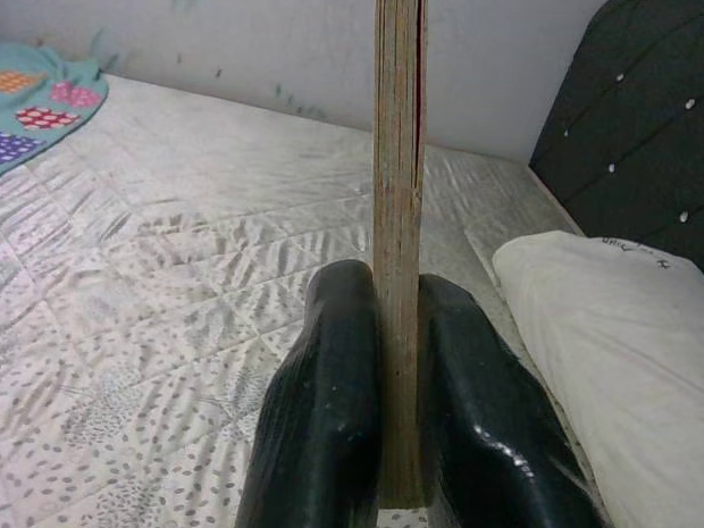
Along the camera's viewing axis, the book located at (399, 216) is 8 cm out.
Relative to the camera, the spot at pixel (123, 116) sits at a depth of 109 cm.
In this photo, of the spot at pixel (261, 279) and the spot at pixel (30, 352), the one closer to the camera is the spot at pixel (30, 352).
